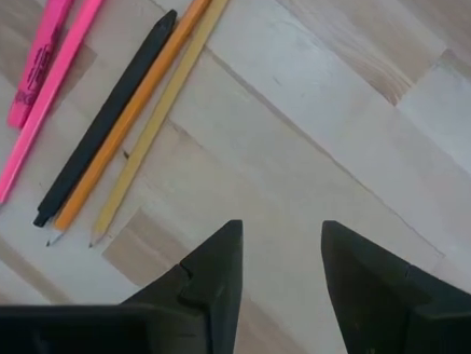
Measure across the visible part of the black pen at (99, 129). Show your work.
Actual size ≈ 14.7 cm
Opposite edges: (38, 225), (175, 11)
Size in the image = sqrt((175 - 38)^2 + (225 - 11)^2) = 254 px
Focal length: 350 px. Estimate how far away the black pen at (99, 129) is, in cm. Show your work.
Depth = focal length * actual size / size in the image = 350 * 14.7 / 254 = 20.3 cm
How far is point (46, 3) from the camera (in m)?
0.194
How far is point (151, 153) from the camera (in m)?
0.203
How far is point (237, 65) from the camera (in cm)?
19.7
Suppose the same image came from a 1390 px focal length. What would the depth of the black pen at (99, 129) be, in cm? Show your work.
Depth = focal length * actual size / size in the image = 1390 * 14.7 / 254 = 80.4 cm
